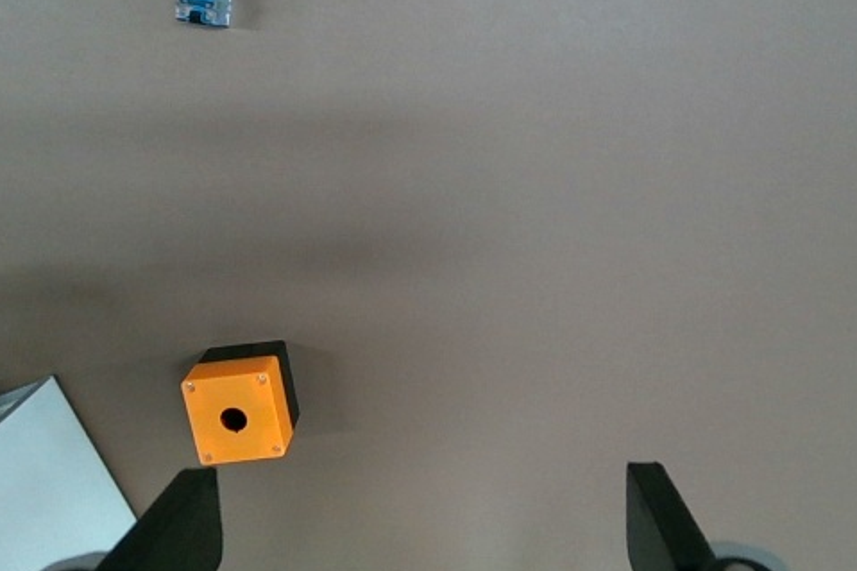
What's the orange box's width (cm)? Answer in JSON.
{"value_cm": 8.9}
